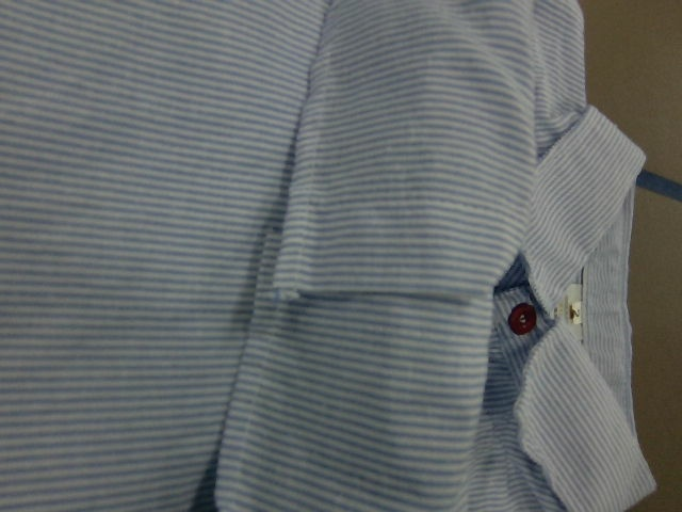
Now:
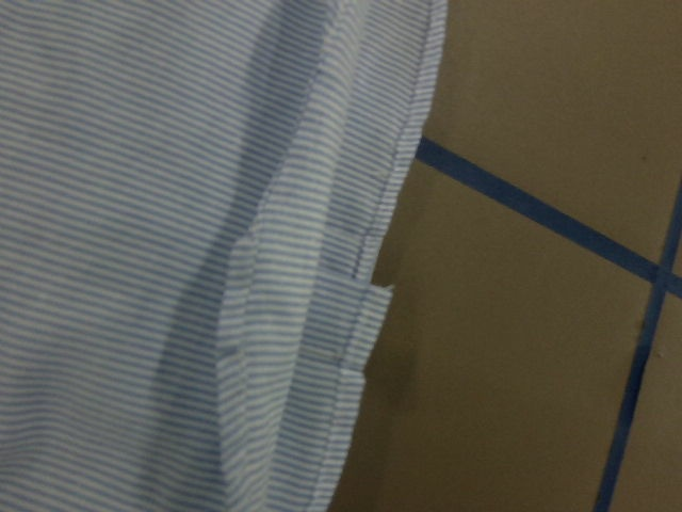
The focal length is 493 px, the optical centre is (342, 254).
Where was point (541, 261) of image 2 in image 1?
out of view
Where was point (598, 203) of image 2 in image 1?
out of view
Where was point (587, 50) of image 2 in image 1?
out of view
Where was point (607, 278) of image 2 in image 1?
out of view
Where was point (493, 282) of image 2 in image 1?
out of view
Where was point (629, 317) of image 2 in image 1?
out of view
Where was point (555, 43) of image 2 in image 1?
out of view
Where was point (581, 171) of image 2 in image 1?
out of view
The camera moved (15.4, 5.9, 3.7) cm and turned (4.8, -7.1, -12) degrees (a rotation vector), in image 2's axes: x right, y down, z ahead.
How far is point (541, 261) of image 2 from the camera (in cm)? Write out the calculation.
Same point in image 1: out of view, so can't triangulate
Estimated depth: about 22.0 cm
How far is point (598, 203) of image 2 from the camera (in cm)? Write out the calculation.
Same point in image 1: out of view, so can't triangulate
Estimated depth: about 23.4 cm
